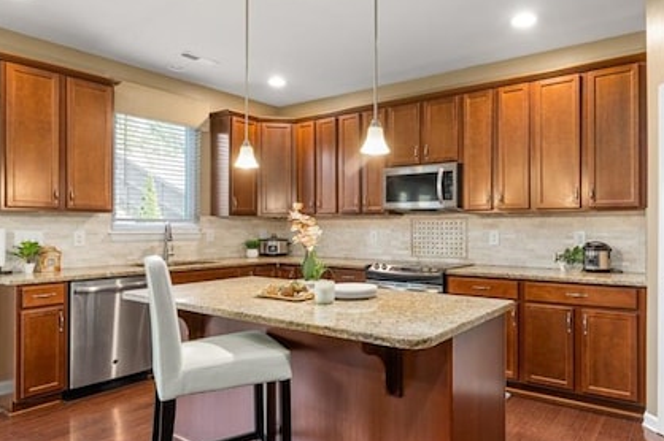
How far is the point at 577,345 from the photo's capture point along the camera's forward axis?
3.15 meters

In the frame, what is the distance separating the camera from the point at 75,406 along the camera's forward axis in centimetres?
347

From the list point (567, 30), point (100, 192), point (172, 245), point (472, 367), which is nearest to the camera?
point (472, 367)

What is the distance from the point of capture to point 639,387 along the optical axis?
2893mm

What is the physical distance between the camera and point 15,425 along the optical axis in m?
3.15

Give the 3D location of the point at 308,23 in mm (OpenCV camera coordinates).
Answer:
(-158, -1472, 3522)

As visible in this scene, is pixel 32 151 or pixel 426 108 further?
pixel 426 108

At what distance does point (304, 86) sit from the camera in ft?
16.8

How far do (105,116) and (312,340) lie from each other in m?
3.02

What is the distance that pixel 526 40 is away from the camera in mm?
3688

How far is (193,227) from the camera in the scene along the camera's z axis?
5105 mm

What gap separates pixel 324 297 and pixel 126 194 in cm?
315

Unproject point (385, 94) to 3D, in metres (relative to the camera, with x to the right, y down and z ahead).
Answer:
(0.59, -1.36, 5.03)

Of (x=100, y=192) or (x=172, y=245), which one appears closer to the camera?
(x=100, y=192)

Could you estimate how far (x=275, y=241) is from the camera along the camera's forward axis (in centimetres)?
559

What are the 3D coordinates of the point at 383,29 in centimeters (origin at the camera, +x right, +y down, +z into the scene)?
(41, -147, 358)

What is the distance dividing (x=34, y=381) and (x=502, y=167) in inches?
153

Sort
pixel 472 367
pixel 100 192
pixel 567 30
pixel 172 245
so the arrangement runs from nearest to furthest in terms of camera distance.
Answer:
pixel 472 367, pixel 567 30, pixel 100 192, pixel 172 245

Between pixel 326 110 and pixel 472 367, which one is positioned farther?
pixel 326 110

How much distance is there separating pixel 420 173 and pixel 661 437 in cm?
269

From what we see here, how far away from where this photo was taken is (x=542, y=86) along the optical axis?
3.65 m

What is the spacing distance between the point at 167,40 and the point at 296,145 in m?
1.87

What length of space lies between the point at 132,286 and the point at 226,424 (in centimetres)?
177
